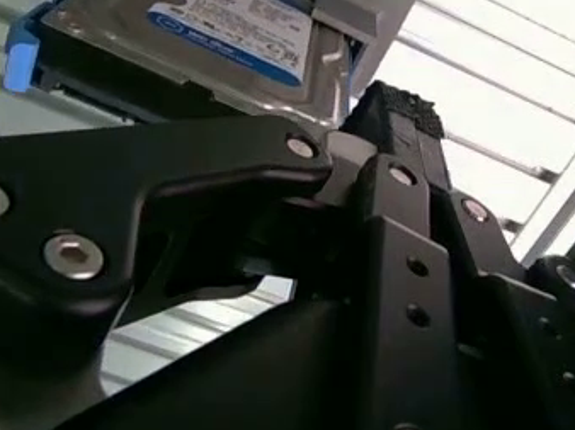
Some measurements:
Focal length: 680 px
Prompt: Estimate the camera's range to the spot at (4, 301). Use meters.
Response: About 0.070 meters.

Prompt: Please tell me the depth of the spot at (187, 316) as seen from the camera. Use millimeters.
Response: 469 millimeters from the camera.

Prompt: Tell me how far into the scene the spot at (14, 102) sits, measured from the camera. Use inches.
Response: It's roughly 15.4 inches from the lens.

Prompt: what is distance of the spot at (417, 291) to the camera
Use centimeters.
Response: The camera is 8.9 centimeters from the spot at (417, 291).

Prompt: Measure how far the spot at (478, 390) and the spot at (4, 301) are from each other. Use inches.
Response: About 2.3 inches apart.

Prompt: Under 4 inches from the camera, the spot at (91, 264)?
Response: Yes

